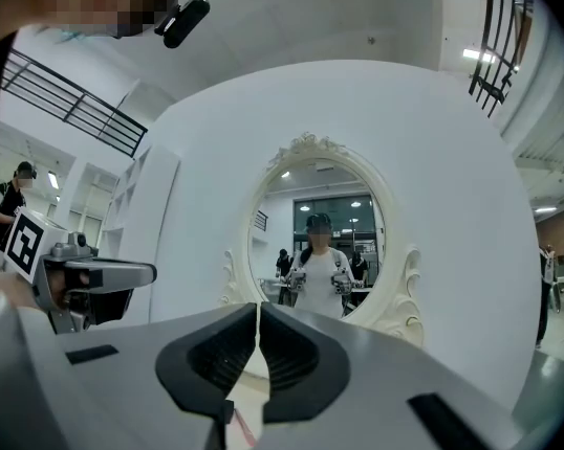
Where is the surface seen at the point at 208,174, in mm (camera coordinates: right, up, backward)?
(-413, 291, -812)

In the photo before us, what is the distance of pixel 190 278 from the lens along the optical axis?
2.191 ft

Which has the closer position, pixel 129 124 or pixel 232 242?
pixel 232 242

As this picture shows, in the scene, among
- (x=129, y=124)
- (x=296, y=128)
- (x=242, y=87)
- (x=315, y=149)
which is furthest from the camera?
(x=129, y=124)

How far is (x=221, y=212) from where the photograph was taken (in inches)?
26.86

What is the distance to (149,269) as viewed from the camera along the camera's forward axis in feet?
0.470

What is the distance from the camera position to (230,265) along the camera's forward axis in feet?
1.796

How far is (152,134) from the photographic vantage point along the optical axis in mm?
1914

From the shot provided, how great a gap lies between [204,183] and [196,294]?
0.585m

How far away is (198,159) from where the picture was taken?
0.911 meters

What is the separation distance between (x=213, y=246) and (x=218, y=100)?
1275 mm

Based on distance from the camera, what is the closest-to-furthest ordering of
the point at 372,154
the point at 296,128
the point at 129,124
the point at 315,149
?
the point at 372,154 < the point at 315,149 < the point at 296,128 < the point at 129,124

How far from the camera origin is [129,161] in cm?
203.9

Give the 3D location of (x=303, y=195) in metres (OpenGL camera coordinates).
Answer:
(0.080, 0.110, -0.582)

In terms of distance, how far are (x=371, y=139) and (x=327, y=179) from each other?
0.214 meters

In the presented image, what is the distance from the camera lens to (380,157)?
0.459 m

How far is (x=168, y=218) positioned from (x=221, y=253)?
1.935ft

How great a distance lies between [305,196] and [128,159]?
341.8cm

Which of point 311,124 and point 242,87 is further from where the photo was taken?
point 242,87

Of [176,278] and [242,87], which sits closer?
[176,278]

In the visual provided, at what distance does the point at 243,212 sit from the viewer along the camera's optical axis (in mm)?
596

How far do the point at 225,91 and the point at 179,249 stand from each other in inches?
54.31

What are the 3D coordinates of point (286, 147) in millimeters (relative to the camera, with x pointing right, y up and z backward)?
(22, 302, -579)
